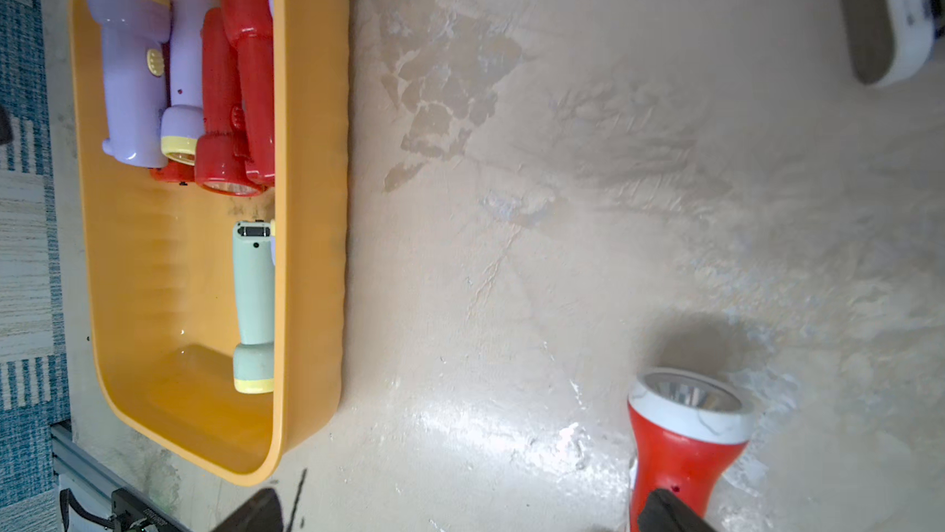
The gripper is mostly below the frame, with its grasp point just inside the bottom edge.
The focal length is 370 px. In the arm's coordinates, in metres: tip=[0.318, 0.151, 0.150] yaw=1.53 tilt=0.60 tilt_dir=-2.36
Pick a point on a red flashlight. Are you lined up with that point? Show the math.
Red flashlight: at (254, 60)
Going straight down, the gripper lands at: (570, 383)
Offset right in the image ~ -0.204 m
Offset up in the image ~ 0.194 m
Image right, in the arm's axes = (cos(yaw), sin(yaw)) = (cos(1.53), sin(1.53)) = (0.041, 0.999)
Image up, in the arm's axes = (-sin(yaw), cos(yaw)) = (-0.999, 0.041)
Move = offset right * image right + offset up * image up = -0.204 * (0.041, 0.999) + 0.194 * (-0.999, 0.041) = (-0.202, -0.196) m
Target = tip + move = (0.318, 0.151) + (-0.202, -0.196) = (0.116, -0.045) m
Distance to move = sqrt((-0.202)**2 + (-0.196)**2) = 0.281 m
Lined up (within 0.02 m)? 0.281 >= 0.02, so no
